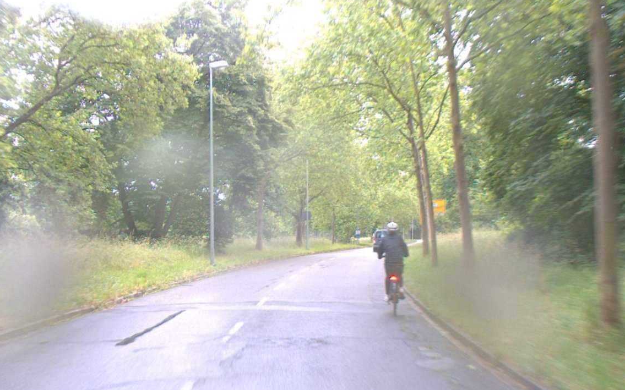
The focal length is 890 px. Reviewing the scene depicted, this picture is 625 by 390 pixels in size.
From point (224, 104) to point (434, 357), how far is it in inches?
1489

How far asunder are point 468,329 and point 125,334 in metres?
5.52

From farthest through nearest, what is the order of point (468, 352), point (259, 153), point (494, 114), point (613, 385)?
1. point (259, 153)
2. point (494, 114)
3. point (468, 352)
4. point (613, 385)

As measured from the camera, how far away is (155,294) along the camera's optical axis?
24.9 metres

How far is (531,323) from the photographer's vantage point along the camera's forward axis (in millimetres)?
12371

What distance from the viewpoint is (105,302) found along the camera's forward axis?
20.3m

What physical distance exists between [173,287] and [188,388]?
18.3 metres

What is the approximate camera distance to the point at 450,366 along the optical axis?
36.2 feet

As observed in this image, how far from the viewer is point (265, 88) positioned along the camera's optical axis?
164ft

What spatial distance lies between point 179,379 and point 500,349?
408 cm

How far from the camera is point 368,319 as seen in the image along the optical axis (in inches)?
657

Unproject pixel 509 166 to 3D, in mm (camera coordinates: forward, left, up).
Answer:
(30958, -6830, 918)

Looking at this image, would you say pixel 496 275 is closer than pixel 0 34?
No

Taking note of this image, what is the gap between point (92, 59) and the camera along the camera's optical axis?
32985mm

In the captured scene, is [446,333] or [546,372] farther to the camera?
[446,333]

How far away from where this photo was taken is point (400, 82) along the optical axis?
3726 centimetres

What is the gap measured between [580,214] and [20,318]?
17158 mm

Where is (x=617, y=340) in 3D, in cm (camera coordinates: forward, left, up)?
(1034, -356, -162)

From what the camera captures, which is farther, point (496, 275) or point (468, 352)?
point (496, 275)

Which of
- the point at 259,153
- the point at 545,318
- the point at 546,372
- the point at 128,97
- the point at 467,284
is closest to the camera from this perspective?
the point at 546,372

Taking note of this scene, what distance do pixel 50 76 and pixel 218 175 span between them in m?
14.6

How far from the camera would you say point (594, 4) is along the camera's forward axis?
35.4ft

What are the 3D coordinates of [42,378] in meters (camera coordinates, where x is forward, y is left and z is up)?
(9.88, 3.03, -1.97)
